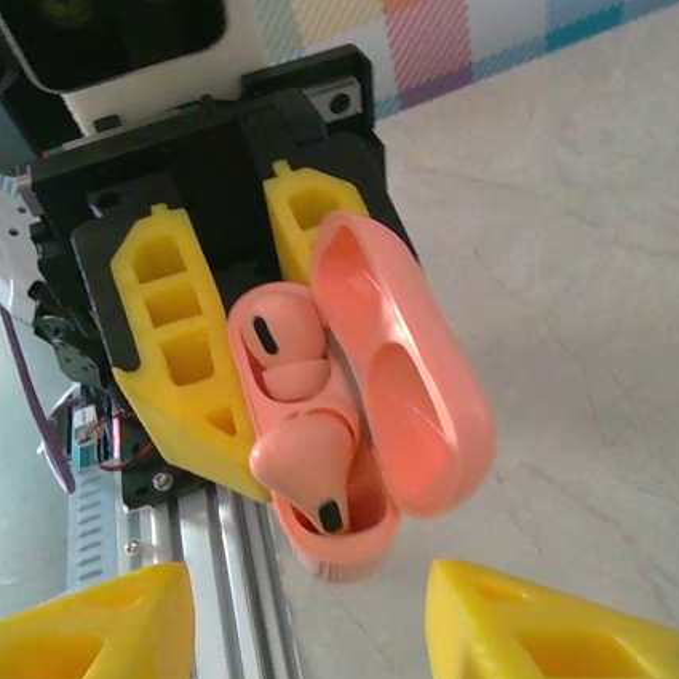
In a Cartesian frame with y pointing up over the image, would subtracting the y of the tilted earbud at (305, 452) from the y of the low earbud at (277, 337) give a positive or negative number?
=> positive
If you convert top-origin pixel y to y-up coordinates using y' = height - y, which has the smaller y', the low earbud at (277, 337) or the tilted earbud at (305, 452)?
=> the tilted earbud
